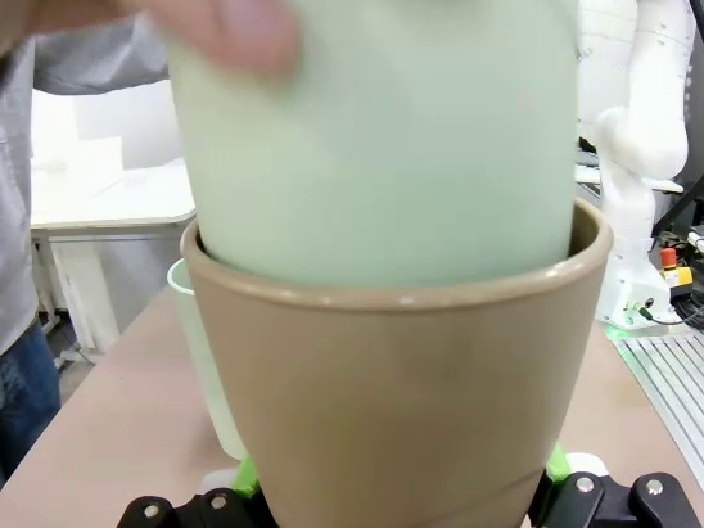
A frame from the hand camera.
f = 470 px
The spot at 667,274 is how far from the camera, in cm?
85.2cm, roughly.
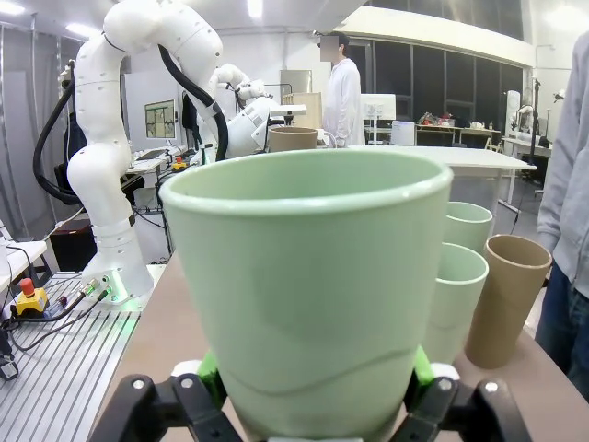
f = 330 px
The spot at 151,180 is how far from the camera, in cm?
246.4cm, roughly.
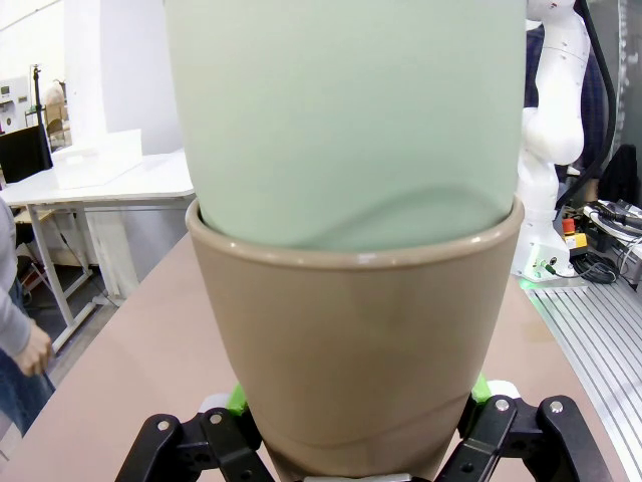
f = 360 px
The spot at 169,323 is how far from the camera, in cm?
44.5cm, roughly.
